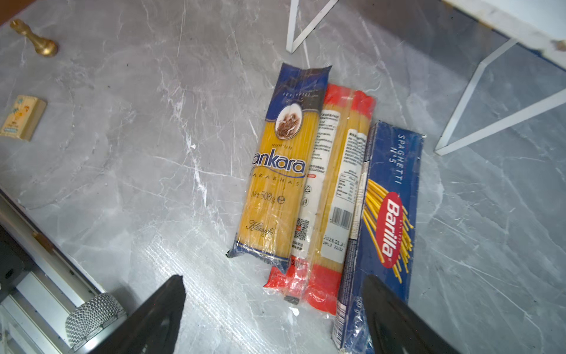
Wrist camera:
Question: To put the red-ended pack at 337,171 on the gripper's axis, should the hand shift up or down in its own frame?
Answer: Down.

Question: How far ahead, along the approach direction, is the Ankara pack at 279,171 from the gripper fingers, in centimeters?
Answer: 16.1 cm.

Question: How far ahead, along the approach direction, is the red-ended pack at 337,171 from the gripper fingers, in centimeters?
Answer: 17.0 cm.

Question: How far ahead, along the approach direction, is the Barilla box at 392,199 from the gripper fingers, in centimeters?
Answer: 13.9 cm.

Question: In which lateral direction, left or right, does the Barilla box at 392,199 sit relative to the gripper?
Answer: Right.

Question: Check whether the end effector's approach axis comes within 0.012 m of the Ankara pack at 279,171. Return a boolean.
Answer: False

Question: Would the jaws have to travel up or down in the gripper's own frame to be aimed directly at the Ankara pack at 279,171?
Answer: Down.

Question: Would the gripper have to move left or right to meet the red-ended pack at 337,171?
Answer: Right.

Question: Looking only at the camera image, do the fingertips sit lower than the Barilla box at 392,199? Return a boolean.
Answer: True.

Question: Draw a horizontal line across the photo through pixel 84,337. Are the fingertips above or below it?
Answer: Above.

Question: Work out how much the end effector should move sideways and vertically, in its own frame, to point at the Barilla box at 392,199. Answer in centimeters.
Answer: 14.5 cm to the right / 5.1 cm down.

